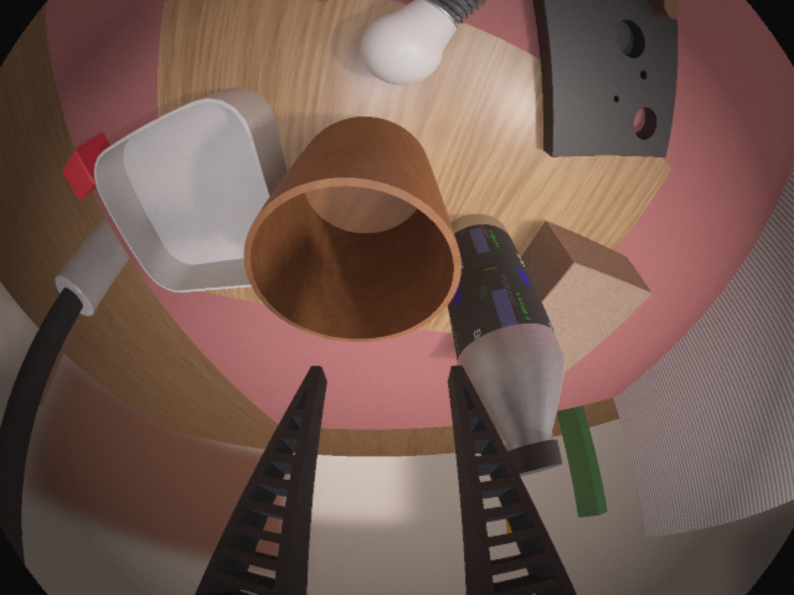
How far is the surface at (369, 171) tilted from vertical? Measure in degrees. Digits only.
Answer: 0
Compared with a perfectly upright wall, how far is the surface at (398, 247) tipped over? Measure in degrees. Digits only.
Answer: 0
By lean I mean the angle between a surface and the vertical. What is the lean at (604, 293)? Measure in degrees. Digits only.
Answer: 90
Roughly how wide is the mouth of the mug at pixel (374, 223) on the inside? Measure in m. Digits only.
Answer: 0.087
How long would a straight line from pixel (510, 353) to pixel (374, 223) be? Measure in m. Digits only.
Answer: 0.136
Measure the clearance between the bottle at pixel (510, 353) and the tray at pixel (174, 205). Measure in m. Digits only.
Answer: 0.109
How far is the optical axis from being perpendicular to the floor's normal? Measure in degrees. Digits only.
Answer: 42
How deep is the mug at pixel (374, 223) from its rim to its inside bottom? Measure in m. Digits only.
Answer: 0.096
